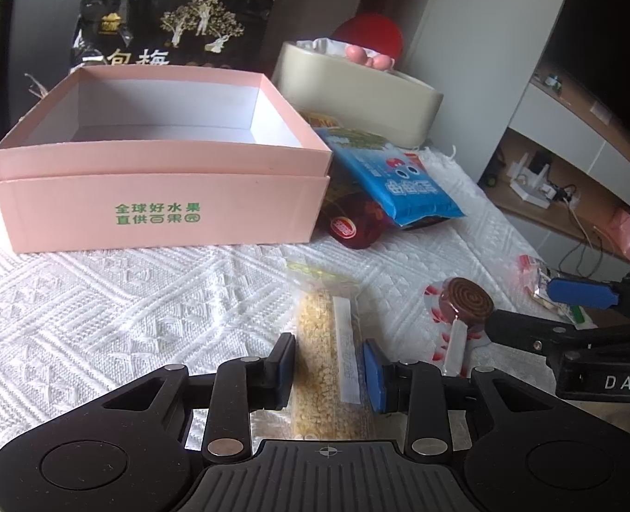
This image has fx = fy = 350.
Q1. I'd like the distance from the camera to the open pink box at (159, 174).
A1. ~0.162 metres.

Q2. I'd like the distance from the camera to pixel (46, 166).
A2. ~0.132 metres.

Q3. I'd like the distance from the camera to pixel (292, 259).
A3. ~0.218 metres.

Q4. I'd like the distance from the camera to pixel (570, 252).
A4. ~1.462 metres.

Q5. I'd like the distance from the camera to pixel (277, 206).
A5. ~0.203 metres.

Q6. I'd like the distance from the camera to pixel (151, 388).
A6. ~0.084 metres.

